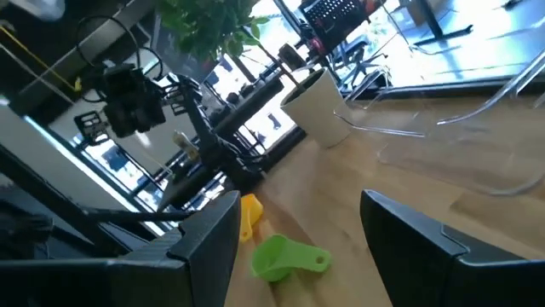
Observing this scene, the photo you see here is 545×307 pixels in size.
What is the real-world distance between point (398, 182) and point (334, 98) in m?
0.25

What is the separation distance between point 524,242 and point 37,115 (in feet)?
13.94

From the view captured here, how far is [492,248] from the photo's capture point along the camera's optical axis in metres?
0.06

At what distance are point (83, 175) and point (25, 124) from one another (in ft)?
2.59

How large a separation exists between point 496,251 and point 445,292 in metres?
0.01

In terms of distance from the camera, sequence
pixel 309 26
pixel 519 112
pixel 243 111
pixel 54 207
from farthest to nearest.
1. pixel 309 26
2. pixel 243 111
3. pixel 54 207
4. pixel 519 112

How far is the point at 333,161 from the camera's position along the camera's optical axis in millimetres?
555

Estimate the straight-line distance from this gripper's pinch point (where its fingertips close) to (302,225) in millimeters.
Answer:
362

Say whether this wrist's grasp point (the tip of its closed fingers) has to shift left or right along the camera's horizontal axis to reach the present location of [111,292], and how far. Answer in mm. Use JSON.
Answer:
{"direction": "left", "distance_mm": 32}

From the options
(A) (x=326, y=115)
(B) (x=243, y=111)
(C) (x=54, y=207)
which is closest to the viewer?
(A) (x=326, y=115)

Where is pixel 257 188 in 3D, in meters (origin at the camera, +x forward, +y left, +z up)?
(0.731, 0.054, -0.089)

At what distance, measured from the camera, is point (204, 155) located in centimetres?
71.8

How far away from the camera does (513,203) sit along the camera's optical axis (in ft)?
0.82

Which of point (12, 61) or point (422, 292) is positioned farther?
point (12, 61)

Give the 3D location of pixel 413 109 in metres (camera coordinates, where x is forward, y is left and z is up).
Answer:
(0.497, -0.245, 0.081)

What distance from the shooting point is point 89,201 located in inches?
129.52

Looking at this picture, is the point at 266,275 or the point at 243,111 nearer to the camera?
the point at 266,275

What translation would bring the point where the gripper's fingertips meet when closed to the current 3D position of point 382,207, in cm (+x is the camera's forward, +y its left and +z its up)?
(-2.1, -2.3, 0.2)

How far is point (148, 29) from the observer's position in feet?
10.79

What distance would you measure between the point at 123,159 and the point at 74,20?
1662mm

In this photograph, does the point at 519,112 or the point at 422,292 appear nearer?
the point at 422,292

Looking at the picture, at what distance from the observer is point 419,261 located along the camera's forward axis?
7.0 centimetres

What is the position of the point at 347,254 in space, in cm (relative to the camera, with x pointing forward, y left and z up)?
(34.2, -8.6, -12.4)

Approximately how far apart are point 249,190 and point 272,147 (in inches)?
6.40

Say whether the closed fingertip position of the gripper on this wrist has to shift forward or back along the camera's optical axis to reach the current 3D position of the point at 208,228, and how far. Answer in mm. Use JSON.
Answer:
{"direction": "back", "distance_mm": 38}

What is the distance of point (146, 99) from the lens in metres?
0.47

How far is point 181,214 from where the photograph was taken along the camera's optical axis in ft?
2.44
